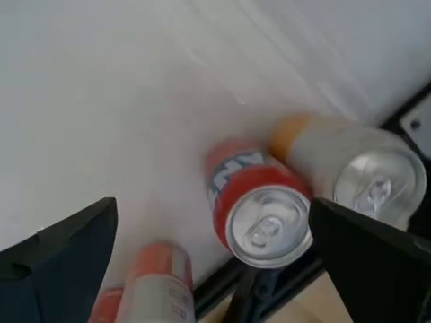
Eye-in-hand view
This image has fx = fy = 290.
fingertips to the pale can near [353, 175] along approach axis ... 6.4 centimeters
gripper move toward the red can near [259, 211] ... Right by 3.2 centimeters, down by 3.8 centimeters, forward by 6.4 centimeters
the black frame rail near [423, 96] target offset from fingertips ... Right by 21.4 centimeters, up by 1.5 centimeters, forward by 18.9 centimeters
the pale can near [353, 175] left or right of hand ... Right
